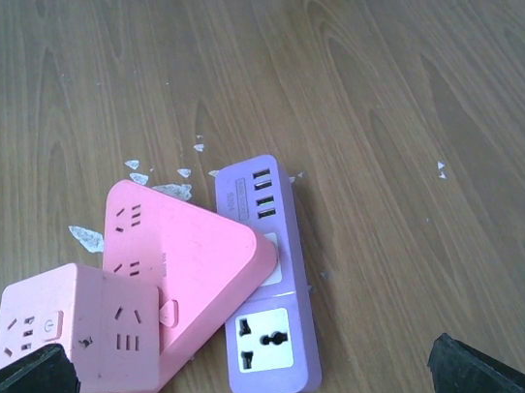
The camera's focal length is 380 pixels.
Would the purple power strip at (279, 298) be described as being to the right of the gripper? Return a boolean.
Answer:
true
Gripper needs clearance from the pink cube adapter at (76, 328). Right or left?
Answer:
right
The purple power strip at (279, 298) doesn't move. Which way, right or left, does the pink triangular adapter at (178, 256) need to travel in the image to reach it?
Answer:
right
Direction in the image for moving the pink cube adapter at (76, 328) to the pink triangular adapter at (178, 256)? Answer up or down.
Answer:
up
